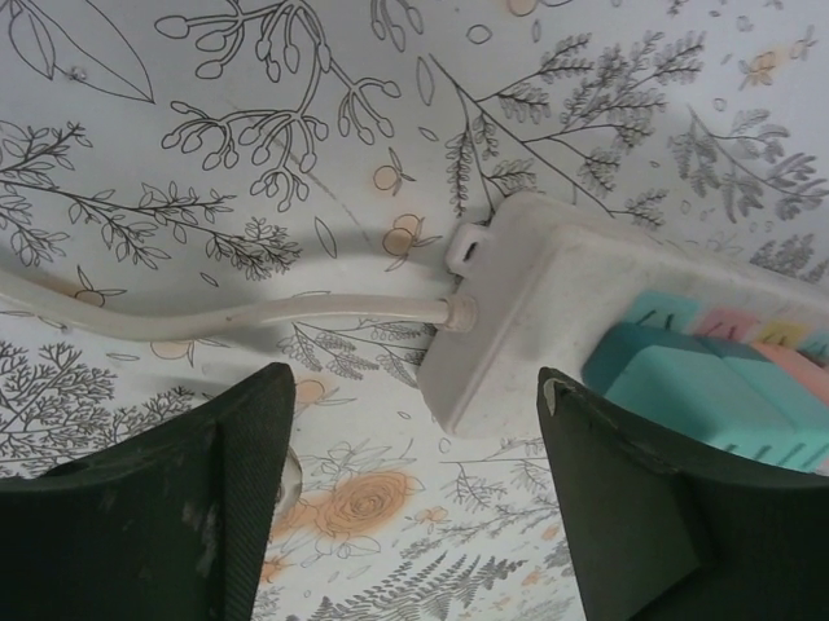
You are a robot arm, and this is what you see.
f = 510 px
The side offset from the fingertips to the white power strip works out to 4 cm to the right.
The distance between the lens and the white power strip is 14 cm.
